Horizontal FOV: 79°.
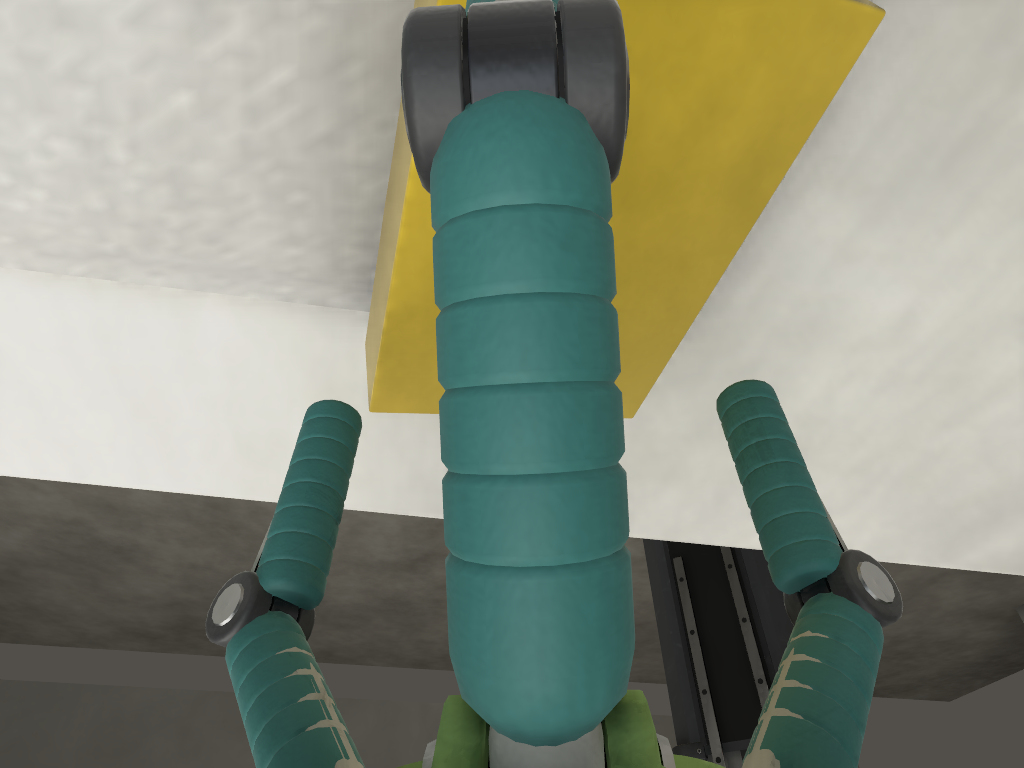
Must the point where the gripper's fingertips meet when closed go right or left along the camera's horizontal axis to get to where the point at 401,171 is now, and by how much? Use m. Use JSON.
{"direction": "left", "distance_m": 0.029}

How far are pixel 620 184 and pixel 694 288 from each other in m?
0.044

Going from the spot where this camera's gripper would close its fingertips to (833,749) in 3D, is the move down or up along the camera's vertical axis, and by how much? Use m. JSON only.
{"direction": "down", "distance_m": 0.066}

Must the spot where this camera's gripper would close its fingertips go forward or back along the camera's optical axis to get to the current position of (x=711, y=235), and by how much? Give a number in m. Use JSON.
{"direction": "forward", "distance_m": 0.029}

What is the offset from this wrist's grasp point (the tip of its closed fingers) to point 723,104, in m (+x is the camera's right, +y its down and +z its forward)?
(0.041, -0.045, 0.002)

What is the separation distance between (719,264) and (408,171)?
0.287 feet

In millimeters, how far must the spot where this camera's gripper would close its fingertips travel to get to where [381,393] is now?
67

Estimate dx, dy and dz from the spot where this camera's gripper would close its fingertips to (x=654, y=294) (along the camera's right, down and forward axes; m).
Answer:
(0.035, -0.010, 0.040)

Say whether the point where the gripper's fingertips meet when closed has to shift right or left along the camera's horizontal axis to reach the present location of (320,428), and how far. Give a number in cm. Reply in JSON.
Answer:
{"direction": "left", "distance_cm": 4.8}

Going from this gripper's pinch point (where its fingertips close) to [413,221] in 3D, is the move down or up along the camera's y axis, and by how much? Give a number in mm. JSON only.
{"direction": "up", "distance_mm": 22}

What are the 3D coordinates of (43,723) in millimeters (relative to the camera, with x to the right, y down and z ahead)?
(-2186, 1584, 2896)

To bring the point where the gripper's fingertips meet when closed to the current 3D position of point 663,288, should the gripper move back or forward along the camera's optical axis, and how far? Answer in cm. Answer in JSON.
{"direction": "forward", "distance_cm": 3.9}

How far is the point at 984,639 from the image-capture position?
2686 mm

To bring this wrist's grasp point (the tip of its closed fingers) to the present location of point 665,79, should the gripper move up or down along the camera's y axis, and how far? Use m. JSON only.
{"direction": "up", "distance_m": 0.047}

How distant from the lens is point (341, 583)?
2.258 meters

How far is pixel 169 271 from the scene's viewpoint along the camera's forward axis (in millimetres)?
199

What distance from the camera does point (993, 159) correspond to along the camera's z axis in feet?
0.628

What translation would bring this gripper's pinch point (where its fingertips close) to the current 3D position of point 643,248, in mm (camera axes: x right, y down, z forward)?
(30, -20, 27)

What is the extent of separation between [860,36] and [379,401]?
0.478ft

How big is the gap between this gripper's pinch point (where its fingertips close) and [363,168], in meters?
0.064
